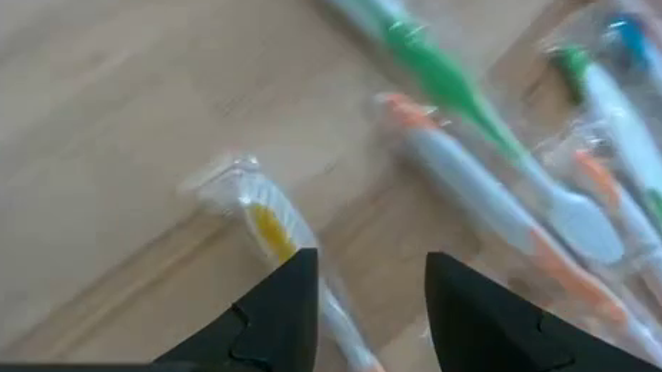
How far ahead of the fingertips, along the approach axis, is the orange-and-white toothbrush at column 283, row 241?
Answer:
0.9 inches
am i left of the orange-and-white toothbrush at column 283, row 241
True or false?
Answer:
false
